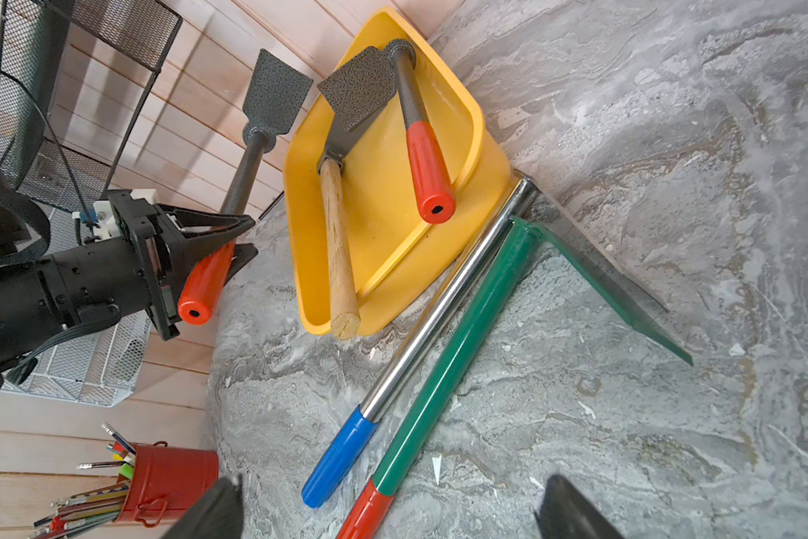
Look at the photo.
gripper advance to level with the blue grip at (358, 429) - 20.7 cm
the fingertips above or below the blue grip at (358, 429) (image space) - Below
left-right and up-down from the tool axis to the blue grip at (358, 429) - 3.5 cm to the left, 19.6 cm down
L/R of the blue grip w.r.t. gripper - Left
